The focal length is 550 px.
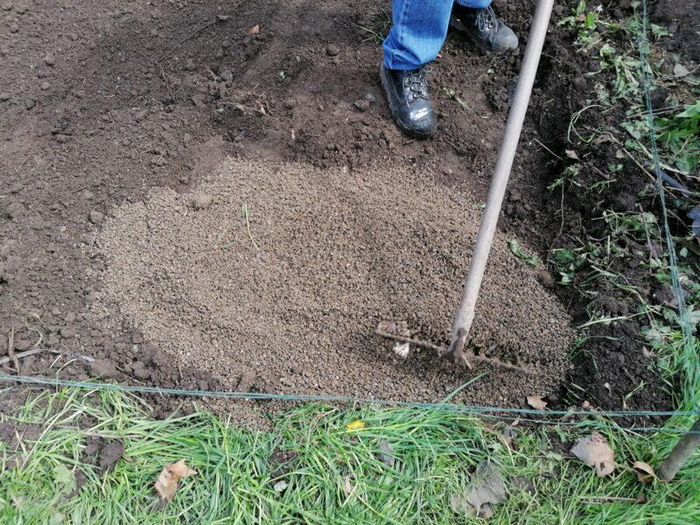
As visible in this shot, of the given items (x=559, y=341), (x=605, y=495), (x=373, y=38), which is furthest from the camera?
(x=373, y=38)

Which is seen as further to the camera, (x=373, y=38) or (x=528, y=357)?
(x=373, y=38)

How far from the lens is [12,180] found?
8.80ft

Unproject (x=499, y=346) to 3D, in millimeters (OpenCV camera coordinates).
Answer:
(585, 331, 2170)

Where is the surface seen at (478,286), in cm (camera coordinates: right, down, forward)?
(44, 8, 189)

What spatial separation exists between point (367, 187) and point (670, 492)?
5.47ft

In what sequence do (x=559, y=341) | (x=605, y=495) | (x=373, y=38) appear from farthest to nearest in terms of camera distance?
(x=373, y=38) → (x=559, y=341) → (x=605, y=495)

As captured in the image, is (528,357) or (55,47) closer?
(528,357)

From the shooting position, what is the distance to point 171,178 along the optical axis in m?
2.67

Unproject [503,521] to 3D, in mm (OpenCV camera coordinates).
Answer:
(515, 870, 1857)

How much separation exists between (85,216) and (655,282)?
8.28 ft

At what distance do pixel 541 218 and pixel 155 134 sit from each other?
1929 mm

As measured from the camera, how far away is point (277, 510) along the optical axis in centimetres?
188

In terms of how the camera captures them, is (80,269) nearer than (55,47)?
Yes

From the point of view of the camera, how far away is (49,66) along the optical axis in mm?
3098

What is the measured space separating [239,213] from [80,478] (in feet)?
4.03

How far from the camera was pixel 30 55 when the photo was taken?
10.4 ft

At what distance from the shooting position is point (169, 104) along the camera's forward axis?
2902 mm

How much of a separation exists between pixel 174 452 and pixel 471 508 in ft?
3.51

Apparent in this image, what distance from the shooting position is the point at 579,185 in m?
2.51

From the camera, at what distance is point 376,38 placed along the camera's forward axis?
3.10 m

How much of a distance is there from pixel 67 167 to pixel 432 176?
1.78 meters

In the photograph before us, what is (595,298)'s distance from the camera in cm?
225
